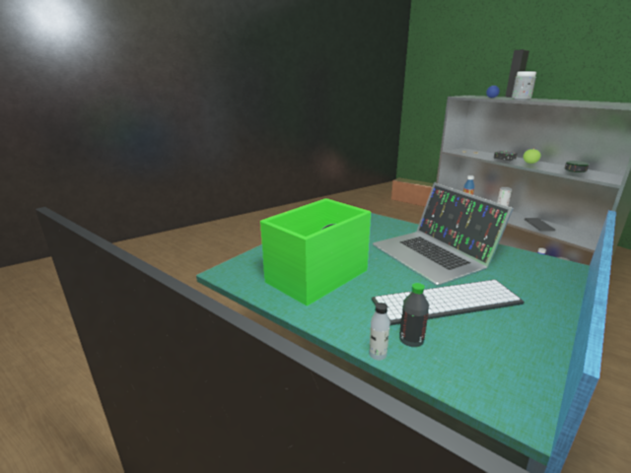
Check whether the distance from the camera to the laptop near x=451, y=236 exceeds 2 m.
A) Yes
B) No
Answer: B
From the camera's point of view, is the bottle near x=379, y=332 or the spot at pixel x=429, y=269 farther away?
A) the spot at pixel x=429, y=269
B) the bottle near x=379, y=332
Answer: A
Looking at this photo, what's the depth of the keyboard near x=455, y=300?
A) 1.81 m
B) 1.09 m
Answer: B
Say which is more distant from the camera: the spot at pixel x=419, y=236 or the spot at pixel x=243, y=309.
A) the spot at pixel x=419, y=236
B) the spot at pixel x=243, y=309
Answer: B
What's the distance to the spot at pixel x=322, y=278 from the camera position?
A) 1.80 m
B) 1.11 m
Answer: B
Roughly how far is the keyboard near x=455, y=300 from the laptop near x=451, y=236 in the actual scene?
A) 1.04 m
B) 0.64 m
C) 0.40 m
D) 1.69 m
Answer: C
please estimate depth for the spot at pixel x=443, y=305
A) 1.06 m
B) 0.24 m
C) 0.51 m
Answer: A
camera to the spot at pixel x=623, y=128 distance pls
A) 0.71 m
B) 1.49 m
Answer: B
